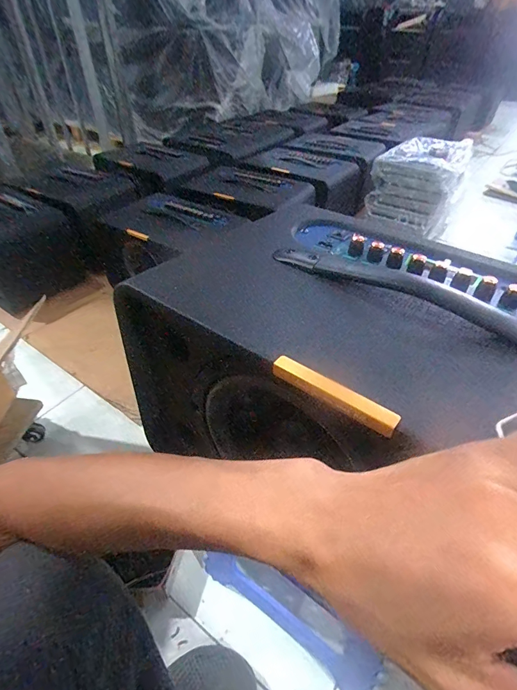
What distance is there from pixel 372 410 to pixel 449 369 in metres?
0.112

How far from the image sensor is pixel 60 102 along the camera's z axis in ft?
7.579

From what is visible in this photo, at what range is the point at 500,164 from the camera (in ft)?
7.084

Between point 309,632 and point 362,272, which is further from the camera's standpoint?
point 309,632

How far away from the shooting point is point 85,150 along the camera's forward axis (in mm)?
2226

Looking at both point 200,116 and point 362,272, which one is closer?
point 362,272

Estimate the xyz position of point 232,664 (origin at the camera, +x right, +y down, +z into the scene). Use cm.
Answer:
(-3.7, 46.6, 55.6)

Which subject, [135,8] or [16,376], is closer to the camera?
[16,376]

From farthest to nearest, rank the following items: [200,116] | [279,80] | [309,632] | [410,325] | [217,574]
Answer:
[279,80]
[200,116]
[217,574]
[309,632]
[410,325]

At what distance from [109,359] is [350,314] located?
2.839ft

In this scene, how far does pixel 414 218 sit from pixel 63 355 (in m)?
1.236

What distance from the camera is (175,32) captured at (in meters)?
1.762

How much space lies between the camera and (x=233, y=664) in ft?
1.824

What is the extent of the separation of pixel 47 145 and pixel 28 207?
3.176 ft

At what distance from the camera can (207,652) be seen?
1.853ft

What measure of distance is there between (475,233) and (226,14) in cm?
158.4

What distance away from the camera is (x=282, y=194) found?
128.9cm

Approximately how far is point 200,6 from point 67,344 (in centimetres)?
172.9

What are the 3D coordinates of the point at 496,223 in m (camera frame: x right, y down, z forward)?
(1.100, -0.560, 1.767)

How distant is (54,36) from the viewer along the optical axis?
6.741 feet

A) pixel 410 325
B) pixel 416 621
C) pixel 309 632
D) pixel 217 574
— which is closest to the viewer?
pixel 416 621

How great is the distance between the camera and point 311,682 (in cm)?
55.7

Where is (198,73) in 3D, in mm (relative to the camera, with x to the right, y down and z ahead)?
(-293, -1340, 1885)
